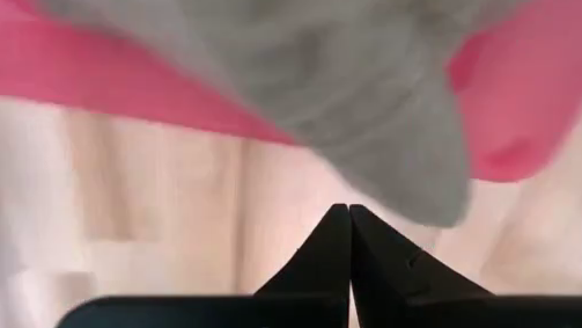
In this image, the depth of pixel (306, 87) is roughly 0.154 meters.
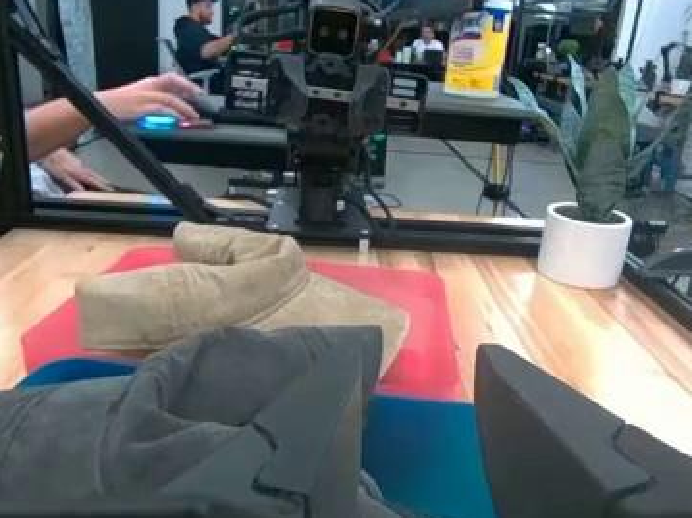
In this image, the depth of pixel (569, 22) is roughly 4.995 meters.
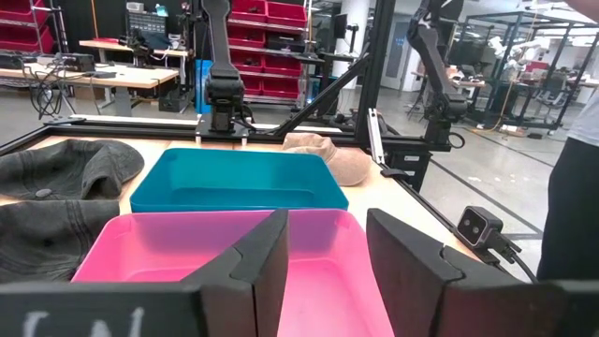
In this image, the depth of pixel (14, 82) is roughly 1.622 meters.
